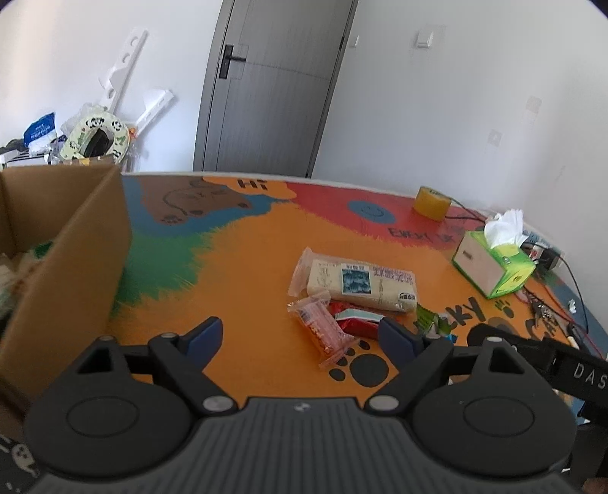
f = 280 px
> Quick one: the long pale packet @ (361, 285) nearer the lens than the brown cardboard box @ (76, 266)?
Nope.
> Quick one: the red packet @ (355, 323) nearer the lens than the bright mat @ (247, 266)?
Yep.
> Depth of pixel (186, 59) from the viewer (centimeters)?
Looks like 129.8 cm.
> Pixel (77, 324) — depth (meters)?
The camera is 0.113 m from pixel (77, 324).
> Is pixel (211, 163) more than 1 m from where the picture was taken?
Yep.
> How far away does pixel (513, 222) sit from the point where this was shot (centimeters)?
The camera is 35.8 cm from pixel (513, 222).
